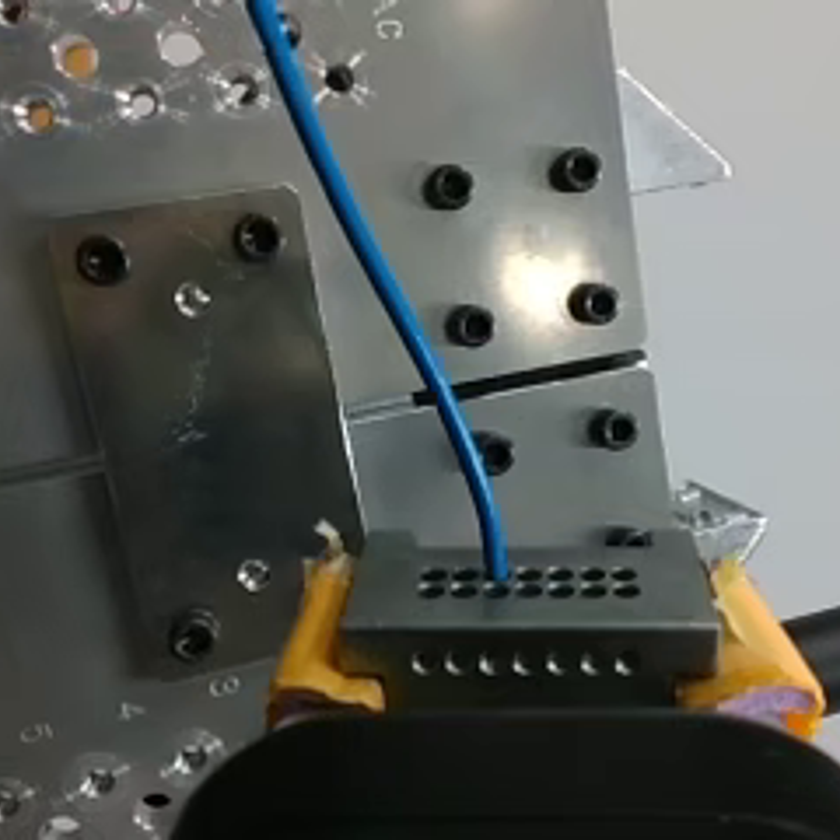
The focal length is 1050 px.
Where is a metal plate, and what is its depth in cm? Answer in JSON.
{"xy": [201, 351], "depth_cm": 21.8}
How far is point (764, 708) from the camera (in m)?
0.112
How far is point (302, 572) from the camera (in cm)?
23.1
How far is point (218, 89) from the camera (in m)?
0.215
